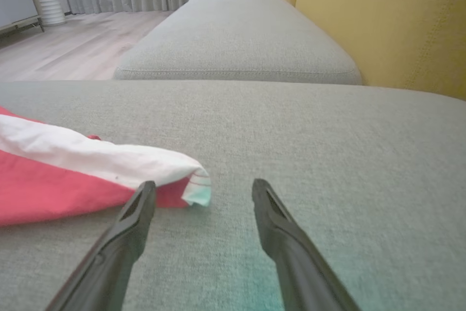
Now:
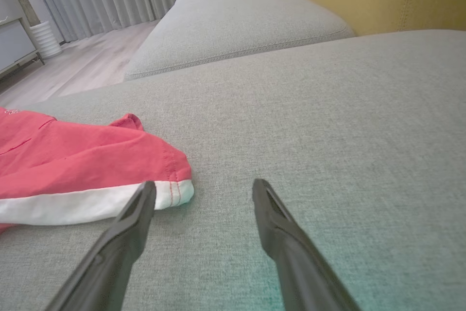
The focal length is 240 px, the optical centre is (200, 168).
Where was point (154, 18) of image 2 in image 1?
[167, 9]
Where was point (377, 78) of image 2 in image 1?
[381, 150]
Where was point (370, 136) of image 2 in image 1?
[363, 233]
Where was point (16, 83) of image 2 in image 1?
[9, 45]
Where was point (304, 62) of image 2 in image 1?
[305, 108]
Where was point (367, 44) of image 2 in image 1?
[375, 100]
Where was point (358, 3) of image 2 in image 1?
[371, 47]
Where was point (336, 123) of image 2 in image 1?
[327, 204]
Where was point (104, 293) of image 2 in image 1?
on the gripper
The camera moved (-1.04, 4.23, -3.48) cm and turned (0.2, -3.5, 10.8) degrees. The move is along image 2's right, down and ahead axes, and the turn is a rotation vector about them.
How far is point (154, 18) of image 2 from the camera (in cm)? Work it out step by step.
Same point in image 1: (167, 9)
Lens distortion: small
With the camera's turn undone = (167, 9) rotated by (-0.2, 3.5, -10.8) degrees = (153, 19)
Disparity in x = 153 - 154 = -1 px, too small to triangulate
Estimated depth ≈ 325.4 cm
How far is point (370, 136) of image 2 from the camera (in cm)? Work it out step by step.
Same point in image 1: (363, 233)
Lens distortion: small
With the camera's turn undone = (363, 233) rotated by (-0.2, 3.5, -10.8) degrees = (395, 202)
Disparity in y = 202 - 136 = 66 px
Pixels from centre = 202 - 168 = 34 px
Depth = (focal length · move down - pixels from centre · move ahead) / disparity = (240 · 4.23 - 34 · (-3.48)) / 66 = (1015.2 - (-118.32)) / 66 = 1133.52 / 66 = 17.2 cm
